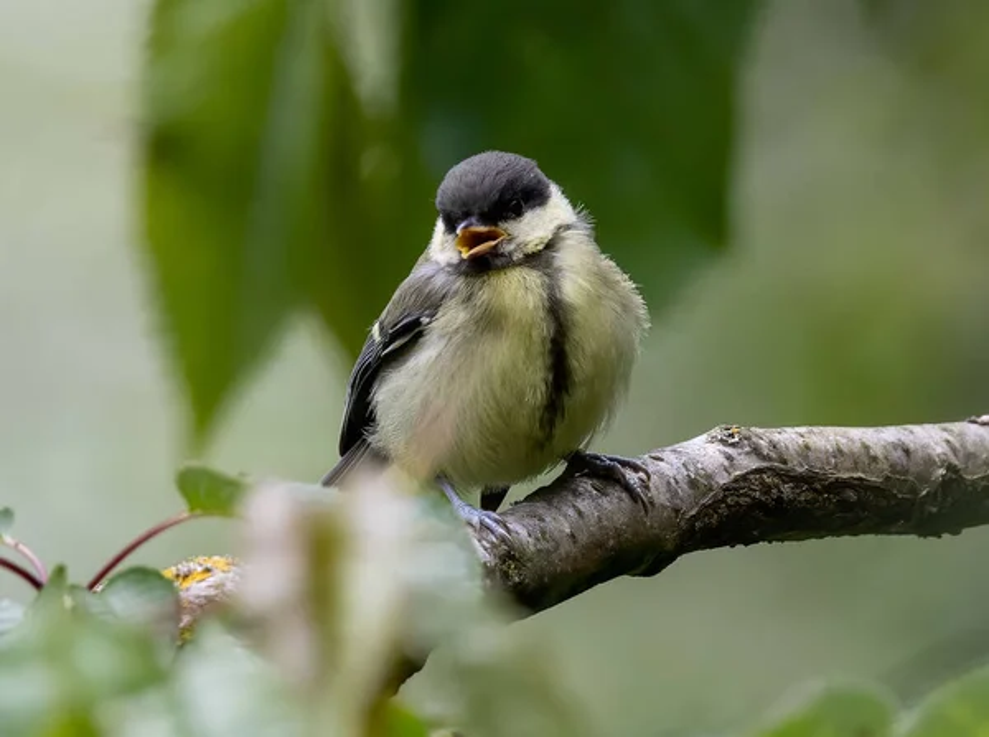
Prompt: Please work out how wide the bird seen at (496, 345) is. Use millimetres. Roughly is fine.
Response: 72 millimetres

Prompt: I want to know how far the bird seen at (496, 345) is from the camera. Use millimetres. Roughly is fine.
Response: 419 millimetres

